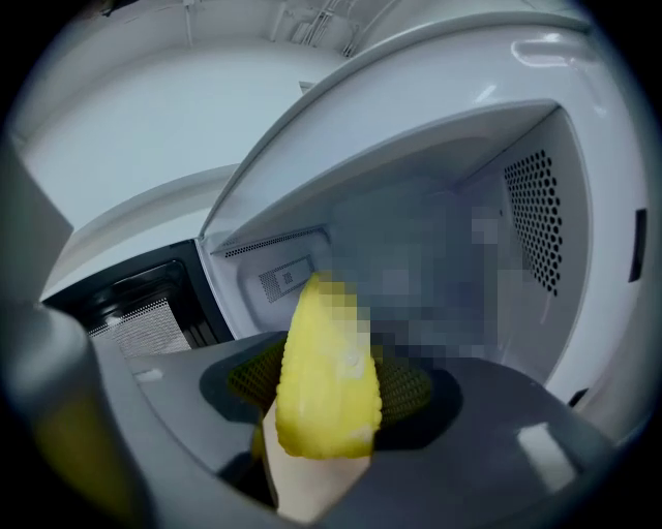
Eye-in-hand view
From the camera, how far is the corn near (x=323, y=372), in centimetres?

6.9

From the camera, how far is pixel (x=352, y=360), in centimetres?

7.5

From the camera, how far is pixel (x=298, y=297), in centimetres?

32.6

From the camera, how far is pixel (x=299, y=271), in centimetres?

34.3

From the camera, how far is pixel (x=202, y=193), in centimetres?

74.0

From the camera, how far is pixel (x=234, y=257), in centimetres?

20.1

